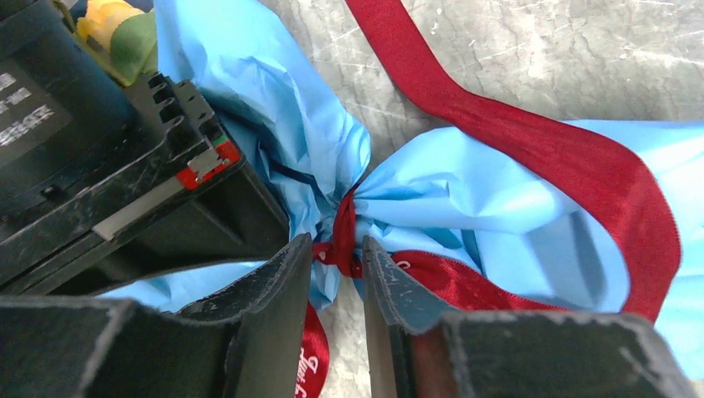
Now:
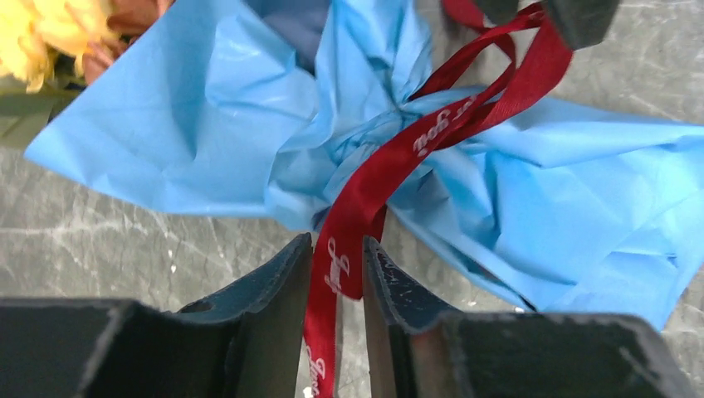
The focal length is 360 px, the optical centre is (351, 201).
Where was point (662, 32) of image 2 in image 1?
out of view
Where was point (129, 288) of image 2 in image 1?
out of view
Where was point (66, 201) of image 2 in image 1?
hidden
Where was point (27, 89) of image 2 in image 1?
out of view
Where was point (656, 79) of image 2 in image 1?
[663, 19]
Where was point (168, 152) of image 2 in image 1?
hidden
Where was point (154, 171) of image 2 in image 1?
hidden
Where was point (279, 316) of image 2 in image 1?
on the gripper
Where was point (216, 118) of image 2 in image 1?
hidden
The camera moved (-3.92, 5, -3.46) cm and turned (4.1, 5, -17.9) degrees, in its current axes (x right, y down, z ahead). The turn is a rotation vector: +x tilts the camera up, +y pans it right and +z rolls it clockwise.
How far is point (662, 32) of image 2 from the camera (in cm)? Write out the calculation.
Match in image 1: out of view, so can't triangulate
Depth by eye ≈ 22.4 cm
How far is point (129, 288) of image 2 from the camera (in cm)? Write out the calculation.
Match in image 1: out of view, so can't triangulate
Depth by eye ≈ 24.6 cm
